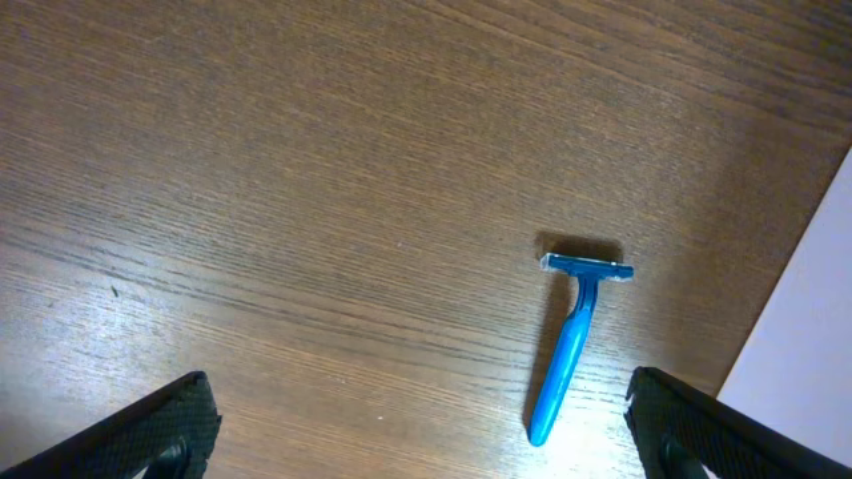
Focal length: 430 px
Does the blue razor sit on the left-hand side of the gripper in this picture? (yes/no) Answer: No.
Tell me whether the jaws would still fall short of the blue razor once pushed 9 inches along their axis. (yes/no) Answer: No.
